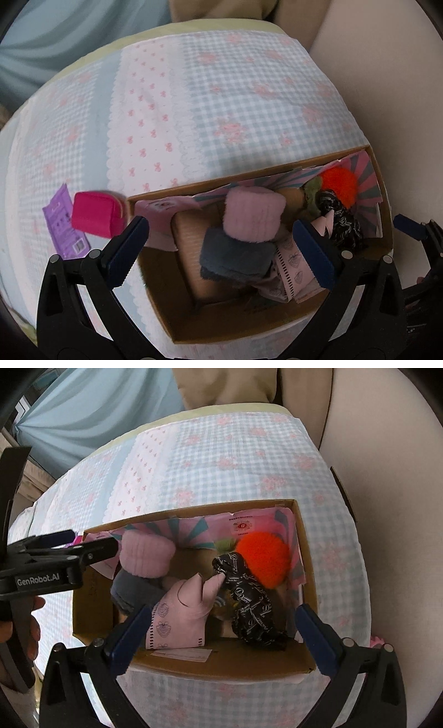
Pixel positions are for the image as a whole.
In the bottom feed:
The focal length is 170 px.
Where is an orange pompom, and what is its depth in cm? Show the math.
Position in the image: (263, 559)
Opposite edges: (248, 533), (286, 578)
Span in pixels = √((286 − 248)² + (578 − 533)²) = 59 px
Real span ≈ 6.8 cm
Depth = focal length × real span ÷ span in pixels = 170 × 6.8 ÷ 59 = 19.6 cm
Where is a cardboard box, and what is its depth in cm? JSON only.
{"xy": [305, 562], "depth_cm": 13.5}
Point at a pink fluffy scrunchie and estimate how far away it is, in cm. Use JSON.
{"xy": [147, 556], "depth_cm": 18.7}
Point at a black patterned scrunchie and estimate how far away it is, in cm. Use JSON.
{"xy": [249, 604], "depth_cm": 16.5}
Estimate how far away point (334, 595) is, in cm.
20.2
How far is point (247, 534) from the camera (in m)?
0.196
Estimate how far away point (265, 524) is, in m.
0.183
